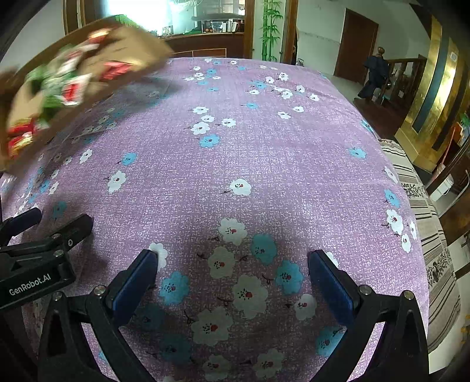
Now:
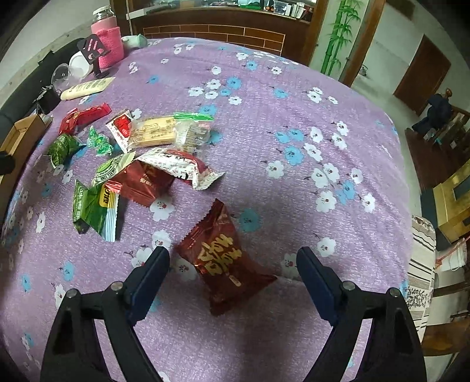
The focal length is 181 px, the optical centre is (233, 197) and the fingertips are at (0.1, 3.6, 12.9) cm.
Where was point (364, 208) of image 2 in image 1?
[312, 100]
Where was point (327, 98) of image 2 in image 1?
[270, 68]
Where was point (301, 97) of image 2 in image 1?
[254, 69]
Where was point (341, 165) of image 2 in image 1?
[290, 87]
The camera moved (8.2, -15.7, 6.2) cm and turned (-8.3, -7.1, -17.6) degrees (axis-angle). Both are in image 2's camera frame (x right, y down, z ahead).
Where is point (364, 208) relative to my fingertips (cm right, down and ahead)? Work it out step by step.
Match in image 1: (312, 100)
Lens distortion: too large to triangulate
Depth by eye ≈ 13.8 cm
Right of the camera ≈ 12.4 cm
Down from the camera ≈ 1.0 cm
Offset = (right, down, depth) − fingertips = (12.4, 1.0, 13.8) − (0.1, 3.6, 12.9) = (12.3, -2.6, 0.9) cm
Between the fingers? no
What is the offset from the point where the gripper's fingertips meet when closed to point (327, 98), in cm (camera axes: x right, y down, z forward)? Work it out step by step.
Match in image 1: (270, 68)
Lens distortion: too large to triangulate
Depth by eye ≈ 21.5 cm
Right of the camera ≈ 14.3 cm
Down from the camera ≈ -14.9 cm
Offset = (right, down, depth) − fingertips = (14.3, -14.9, 21.5) − (0.1, 3.6, 12.9) = (14.2, -18.5, 8.6) cm
Between the fingers? no
